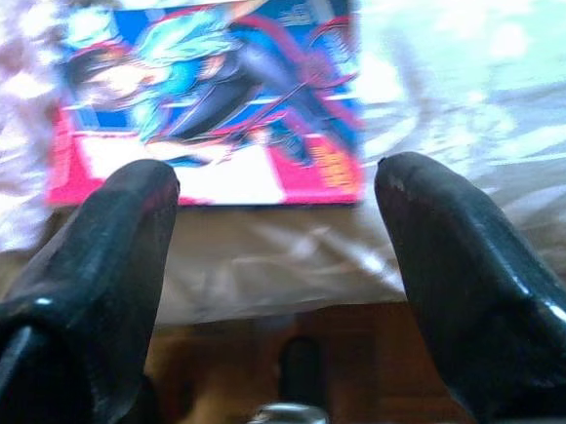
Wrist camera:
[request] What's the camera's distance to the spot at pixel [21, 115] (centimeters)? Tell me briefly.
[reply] In camera coordinates, the spot at pixel [21, 115] has a depth of 25.9 cm.
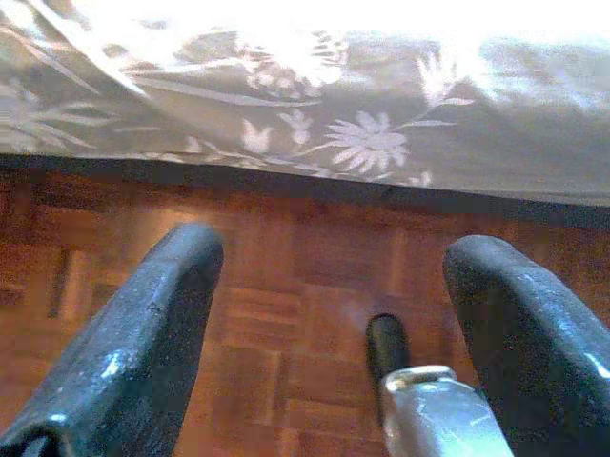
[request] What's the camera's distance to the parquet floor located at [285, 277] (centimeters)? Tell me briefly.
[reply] In camera coordinates, the parquet floor located at [285, 277] has a depth of 69.5 cm.
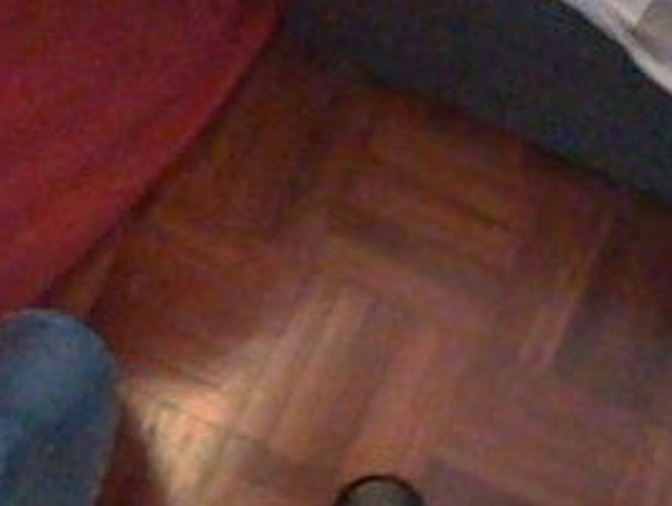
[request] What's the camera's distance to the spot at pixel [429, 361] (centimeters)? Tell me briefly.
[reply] In camera coordinates, the spot at pixel [429, 361] has a depth of 67.4 cm.
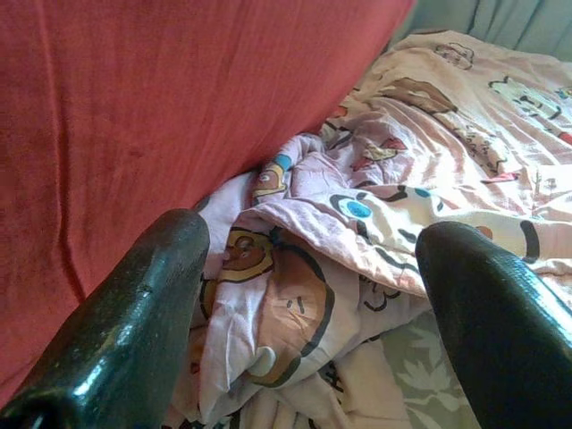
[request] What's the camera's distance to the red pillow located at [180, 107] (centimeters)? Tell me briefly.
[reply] In camera coordinates, the red pillow located at [180, 107] has a depth of 17.6 cm.
